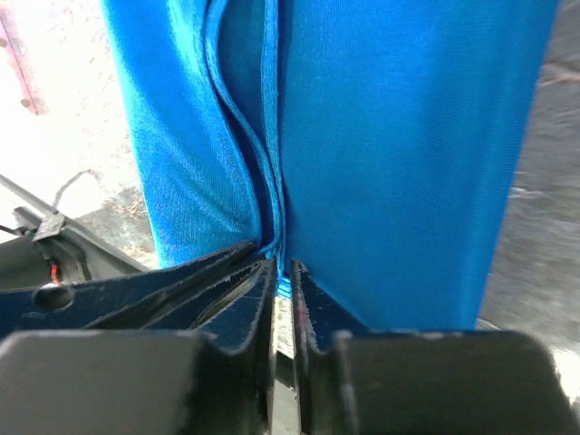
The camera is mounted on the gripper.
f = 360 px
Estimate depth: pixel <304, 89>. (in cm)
11.7 cm

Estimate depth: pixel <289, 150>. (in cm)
12.9 cm

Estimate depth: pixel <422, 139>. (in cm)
10.0 cm

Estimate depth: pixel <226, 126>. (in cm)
13.6 cm

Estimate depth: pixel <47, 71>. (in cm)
25.4 cm

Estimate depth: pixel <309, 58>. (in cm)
11.2 cm

